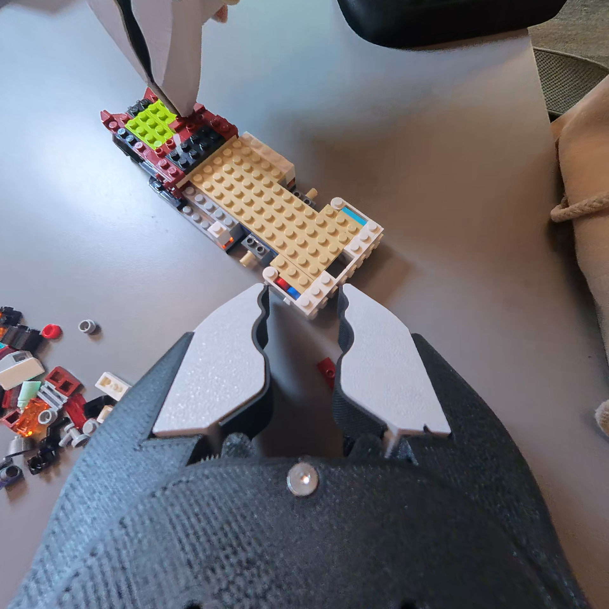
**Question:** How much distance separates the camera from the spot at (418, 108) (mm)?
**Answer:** 188 mm.

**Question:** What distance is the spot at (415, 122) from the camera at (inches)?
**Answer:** 7.2 in.

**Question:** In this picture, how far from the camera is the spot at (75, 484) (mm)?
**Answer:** 52 mm.

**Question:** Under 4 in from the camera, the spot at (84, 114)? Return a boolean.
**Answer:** False

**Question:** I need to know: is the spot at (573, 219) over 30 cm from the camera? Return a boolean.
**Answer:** False

